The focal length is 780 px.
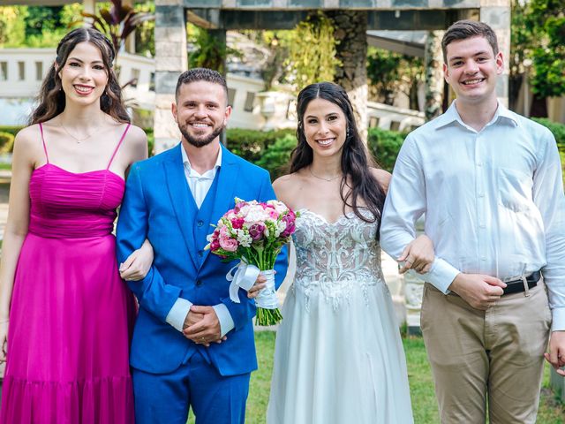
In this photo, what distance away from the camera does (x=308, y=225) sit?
3734 millimetres

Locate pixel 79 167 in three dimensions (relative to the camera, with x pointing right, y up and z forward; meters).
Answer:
(-0.92, 0.20, 3.55)

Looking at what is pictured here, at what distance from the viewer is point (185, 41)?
34.1 feet

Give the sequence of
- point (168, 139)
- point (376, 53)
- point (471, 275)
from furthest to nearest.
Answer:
point (376, 53) → point (168, 139) → point (471, 275)

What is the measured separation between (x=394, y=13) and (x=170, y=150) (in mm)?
10515

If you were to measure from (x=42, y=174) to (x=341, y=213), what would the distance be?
4.57 ft

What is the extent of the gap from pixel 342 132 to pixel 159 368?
1.42 metres

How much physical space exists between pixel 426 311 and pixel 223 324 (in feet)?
3.02

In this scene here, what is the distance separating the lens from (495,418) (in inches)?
137

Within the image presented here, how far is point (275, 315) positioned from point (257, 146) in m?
14.1

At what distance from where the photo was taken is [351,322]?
12.1 ft

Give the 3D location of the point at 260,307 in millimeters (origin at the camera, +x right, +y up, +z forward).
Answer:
(-95, -421, 3428)

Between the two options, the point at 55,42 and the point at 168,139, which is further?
the point at 55,42

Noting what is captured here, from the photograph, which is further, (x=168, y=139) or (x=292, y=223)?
(x=168, y=139)

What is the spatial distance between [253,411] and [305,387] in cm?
192

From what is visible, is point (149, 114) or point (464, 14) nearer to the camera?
point (464, 14)

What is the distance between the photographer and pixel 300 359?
370 cm

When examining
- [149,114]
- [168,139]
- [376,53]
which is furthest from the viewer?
[376,53]

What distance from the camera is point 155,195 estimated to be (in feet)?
11.2

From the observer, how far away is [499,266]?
3.34m

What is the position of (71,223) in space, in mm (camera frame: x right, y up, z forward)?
(-949, -54, 3518)

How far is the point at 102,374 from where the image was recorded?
349 centimetres

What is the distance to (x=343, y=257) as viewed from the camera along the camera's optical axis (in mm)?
3760
